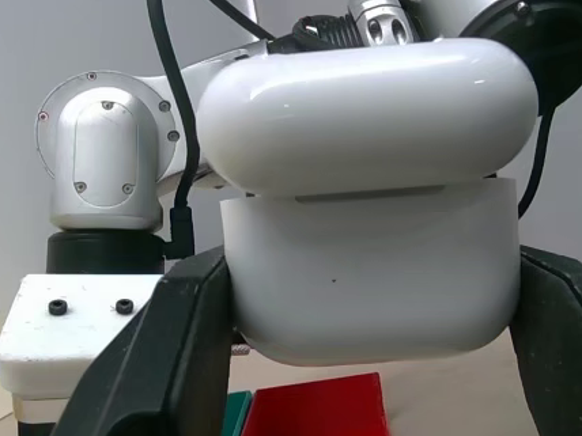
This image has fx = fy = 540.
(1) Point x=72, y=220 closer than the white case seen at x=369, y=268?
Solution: nope
